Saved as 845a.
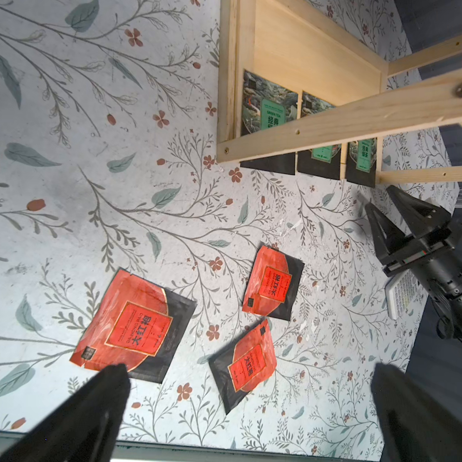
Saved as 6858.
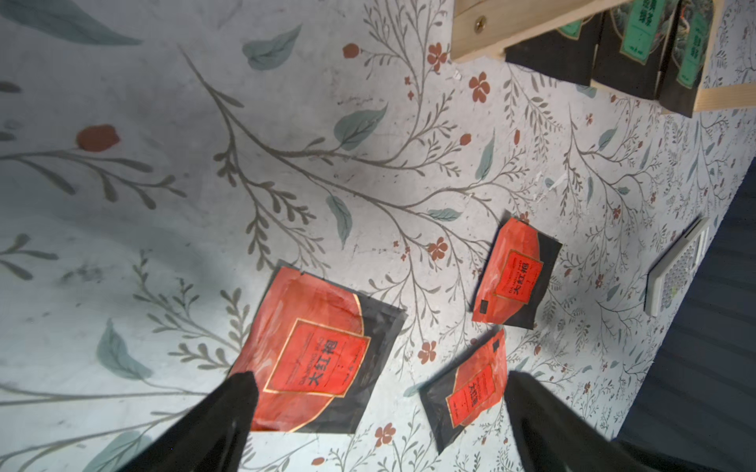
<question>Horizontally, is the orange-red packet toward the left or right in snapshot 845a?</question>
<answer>left</answer>
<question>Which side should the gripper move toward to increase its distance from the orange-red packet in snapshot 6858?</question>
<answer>left</answer>
